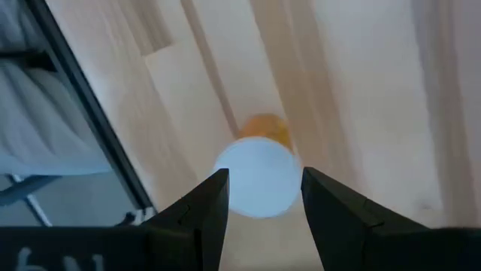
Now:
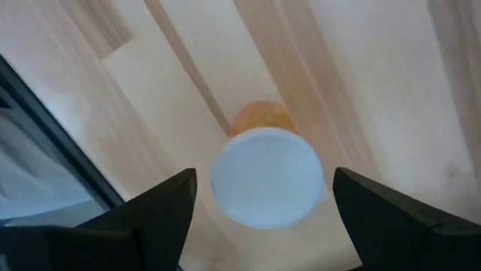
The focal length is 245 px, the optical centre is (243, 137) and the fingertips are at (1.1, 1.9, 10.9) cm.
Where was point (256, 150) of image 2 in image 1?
[251, 154]
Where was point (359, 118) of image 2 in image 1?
[348, 142]
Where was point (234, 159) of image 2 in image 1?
[233, 158]
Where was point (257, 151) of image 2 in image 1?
[252, 155]
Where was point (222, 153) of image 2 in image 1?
[226, 151]
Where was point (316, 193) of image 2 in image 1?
[292, 198]
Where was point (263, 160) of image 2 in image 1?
[255, 163]
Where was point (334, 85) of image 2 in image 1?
[330, 109]
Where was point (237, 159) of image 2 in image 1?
[235, 159]
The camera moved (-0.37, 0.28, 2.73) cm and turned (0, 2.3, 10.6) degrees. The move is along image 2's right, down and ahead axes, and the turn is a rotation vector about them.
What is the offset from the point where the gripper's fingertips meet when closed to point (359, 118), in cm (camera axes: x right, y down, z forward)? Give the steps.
Same point in image 1: (348, 142)
Lens distortion: small
Corrected for the turn = (348, 142) rotated by (0, -2.3, -10.6) degrees = (336, 124)
Shift in x = 336 − 359 = -23 px
Pixels from centre = 336 − 243 = 93 px
Depth = (focal length × move right − pixels from centre × move ahead) / shift = (245 × (-0.37) − 93 × 2.73) / (-23) = (-90.65 − 253.89) / (-23) = -344.54 / (-23) = 15.0 cm
Right of the camera = (x − centre x) × depth / focal length = (359 − 243) × 15.0 / 245 = 7.1 cm
Down from the camera = (y − centre y) × depth / focal length = (118 − 137) × 15.0 / 245 = -1.2 cm
Offset = (right, down, depth) − fingertips = (7.1, -1.2, 15.0) − (1.1, 1.9, 10.9) = (6.0, -3.1, 4.1) cm
Would closing now pinch that exact spot? no
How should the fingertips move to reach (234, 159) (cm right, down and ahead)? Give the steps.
Same point in image 1: (233, 158)
Lens distortion: small
Corrected for the turn = (233, 158) rotated by (0, -2.3, -10.6) degrees = (227, 160)
Shift in x = 227 − 234 = -7 px, too small to triangulate
Depth by eye ≈ 9.6 cm
Right of the camera = (x − centre x) × depth / focal length = (234 − 243) × 9.6 / 245 = -0.4 cm
Down from the camera = (y − centre y) × depth / focal length = (159 − 137) × 9.6 / 245 = 0.9 cm
Offset = (right, down, depth) − fingertips = (-0.4, 0.9, 9.6) − (1.1, 1.9, 10.9) = (-1.5, -1.0, -1.3) cm
Would closing now pinch that exact spot? maybe
